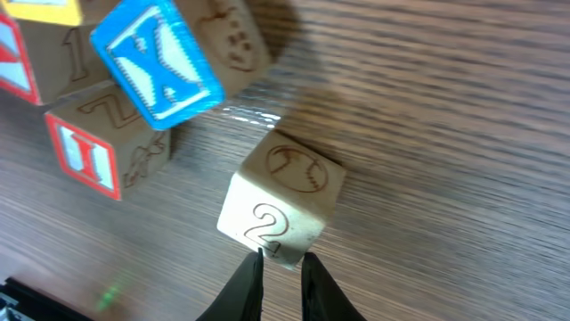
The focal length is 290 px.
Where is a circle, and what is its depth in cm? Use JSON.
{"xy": [296, 168], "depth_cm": 9.6}
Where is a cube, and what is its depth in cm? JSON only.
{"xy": [286, 184], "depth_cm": 9.0}
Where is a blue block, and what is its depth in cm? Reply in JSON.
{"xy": [143, 41], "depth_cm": 6.8}
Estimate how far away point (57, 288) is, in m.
0.338
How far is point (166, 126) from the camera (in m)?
0.081
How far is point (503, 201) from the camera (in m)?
0.090
